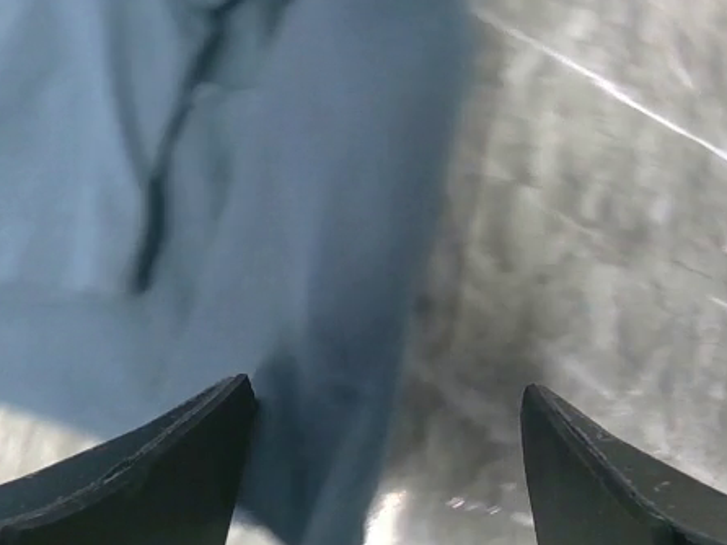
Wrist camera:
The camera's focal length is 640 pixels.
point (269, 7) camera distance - 0.212 m.
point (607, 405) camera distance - 0.183 m.
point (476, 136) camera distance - 0.203 m.
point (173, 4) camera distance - 0.220 m.
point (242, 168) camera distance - 0.202 m.
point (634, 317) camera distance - 0.185 m.
